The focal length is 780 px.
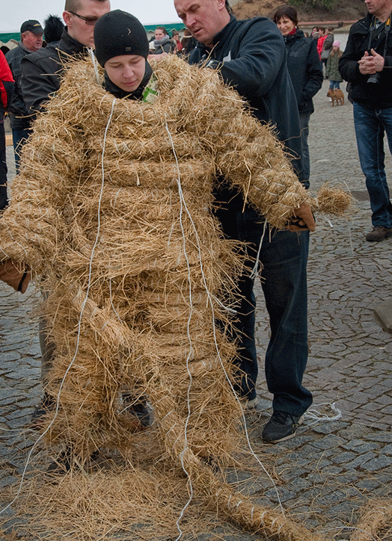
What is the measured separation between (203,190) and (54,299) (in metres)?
0.84

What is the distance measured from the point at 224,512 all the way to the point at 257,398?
1329 millimetres

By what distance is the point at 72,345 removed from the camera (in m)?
3.49

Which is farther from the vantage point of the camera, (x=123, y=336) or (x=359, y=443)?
(x=359, y=443)

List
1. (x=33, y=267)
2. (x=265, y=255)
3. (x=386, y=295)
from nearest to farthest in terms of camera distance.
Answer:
(x=33, y=267) → (x=265, y=255) → (x=386, y=295)

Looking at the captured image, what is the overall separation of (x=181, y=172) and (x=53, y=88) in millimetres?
1271

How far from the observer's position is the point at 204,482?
11.2 ft

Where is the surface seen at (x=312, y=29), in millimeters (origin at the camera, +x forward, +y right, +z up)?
(41111, 6110, 12679)

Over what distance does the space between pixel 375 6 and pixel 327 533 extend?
5.66 metres

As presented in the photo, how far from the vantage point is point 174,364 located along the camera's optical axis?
3.41 metres

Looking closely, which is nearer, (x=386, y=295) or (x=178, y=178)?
(x=178, y=178)

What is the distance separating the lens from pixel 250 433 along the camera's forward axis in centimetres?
413

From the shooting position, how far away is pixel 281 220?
3.57 m

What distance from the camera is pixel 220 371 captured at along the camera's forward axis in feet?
11.6

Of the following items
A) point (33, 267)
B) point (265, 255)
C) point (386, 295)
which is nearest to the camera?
point (33, 267)

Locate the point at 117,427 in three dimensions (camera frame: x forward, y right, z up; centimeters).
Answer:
(358, -36, -73)

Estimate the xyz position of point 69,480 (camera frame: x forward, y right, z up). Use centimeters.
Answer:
(356, -58, -97)

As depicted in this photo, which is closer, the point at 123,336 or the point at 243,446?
the point at 123,336

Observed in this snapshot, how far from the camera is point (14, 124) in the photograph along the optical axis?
31.6 feet

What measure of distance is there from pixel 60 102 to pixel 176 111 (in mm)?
528

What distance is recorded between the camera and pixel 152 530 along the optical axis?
326cm

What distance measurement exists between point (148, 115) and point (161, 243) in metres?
0.56

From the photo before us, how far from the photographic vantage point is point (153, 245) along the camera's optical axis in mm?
3343
